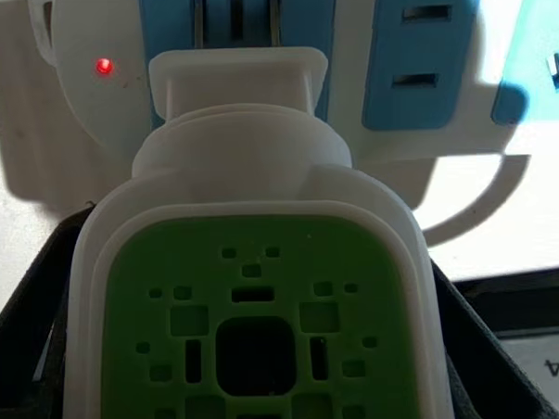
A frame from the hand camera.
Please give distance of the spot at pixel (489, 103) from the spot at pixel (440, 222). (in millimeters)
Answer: about 56 millimeters
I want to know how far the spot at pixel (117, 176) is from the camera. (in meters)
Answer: about 0.165 meters
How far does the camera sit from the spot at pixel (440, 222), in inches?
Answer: about 7.4 inches
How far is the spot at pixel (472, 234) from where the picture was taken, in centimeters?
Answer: about 19.4 centimeters
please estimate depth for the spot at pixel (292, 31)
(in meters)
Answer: about 0.130 meters
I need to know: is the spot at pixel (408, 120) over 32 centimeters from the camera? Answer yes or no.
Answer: no
